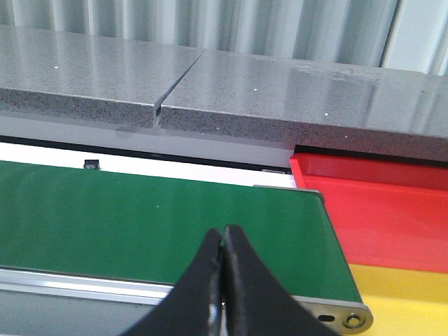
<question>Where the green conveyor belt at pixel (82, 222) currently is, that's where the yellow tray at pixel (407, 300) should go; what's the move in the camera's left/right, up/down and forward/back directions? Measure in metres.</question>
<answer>Left 0.300 metres, up 0.084 metres, back 0.041 metres.</answer>
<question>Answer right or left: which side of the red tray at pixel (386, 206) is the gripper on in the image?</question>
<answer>Left.</answer>
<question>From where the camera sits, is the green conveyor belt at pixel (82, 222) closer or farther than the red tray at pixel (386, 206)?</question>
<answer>Closer.</answer>
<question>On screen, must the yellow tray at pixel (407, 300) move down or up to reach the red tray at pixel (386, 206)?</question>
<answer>Up.</answer>
